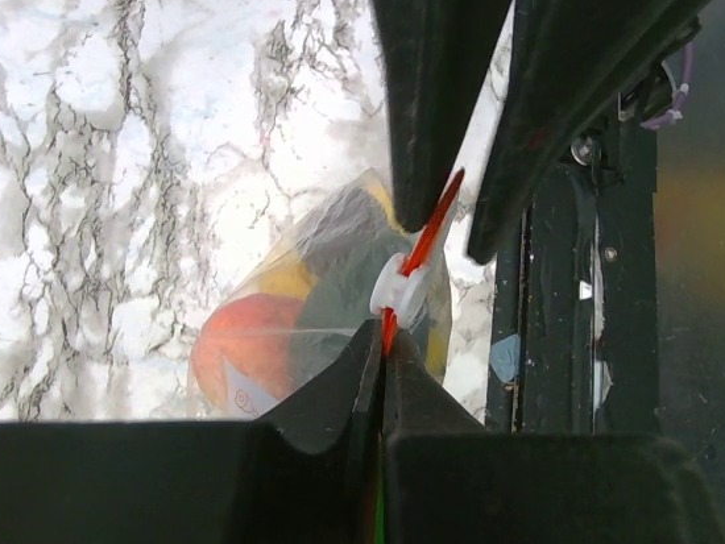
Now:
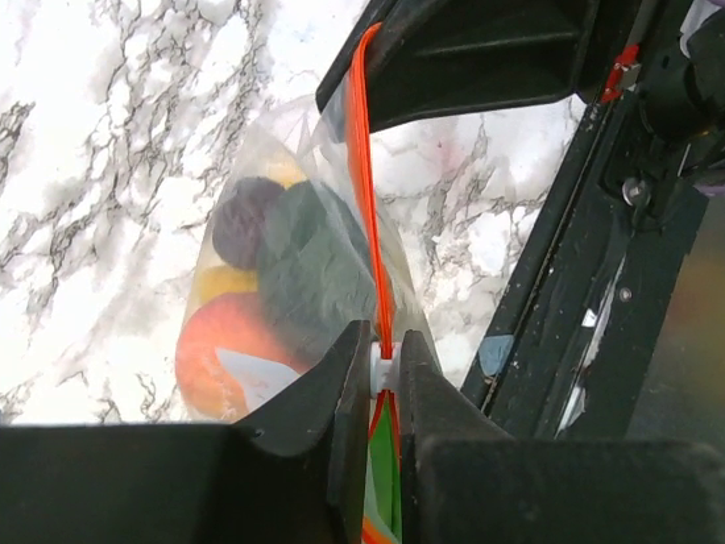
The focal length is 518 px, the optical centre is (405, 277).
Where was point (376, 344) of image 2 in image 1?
moved
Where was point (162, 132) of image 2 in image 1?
[95, 260]
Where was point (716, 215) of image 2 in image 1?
[668, 144]
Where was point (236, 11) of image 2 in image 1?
[128, 110]
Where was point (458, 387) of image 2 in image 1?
[482, 407]
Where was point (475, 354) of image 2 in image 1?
[487, 367]
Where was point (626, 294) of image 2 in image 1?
[612, 253]
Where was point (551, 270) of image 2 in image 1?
[532, 256]
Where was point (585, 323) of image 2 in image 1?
[583, 296]
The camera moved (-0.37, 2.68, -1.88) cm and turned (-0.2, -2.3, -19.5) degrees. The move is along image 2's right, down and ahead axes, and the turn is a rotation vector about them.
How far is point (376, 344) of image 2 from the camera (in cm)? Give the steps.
Same point in image 1: it moved, so can't triangulate
Depth by eye ≈ 12.8 cm
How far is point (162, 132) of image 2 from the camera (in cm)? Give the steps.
Same point in image 1: (95, 260)
Lens distortion: small
Without the rotation = (95, 260) rotated by (0.2, 2.3, 19.5) degrees = (145, 162)
Disparity in y = 162 - 132 = 30 px
Pixels from centre = 162 - 277 = -115 px
Depth = (focal length · move down - pixels from centre · move ahead) / disparity = (518 · 2.68 - (-115) · (-1.88)) / 30 = (1388.24 - 216.2) / 30 = 1172.04 / 30 = 39.1 cm
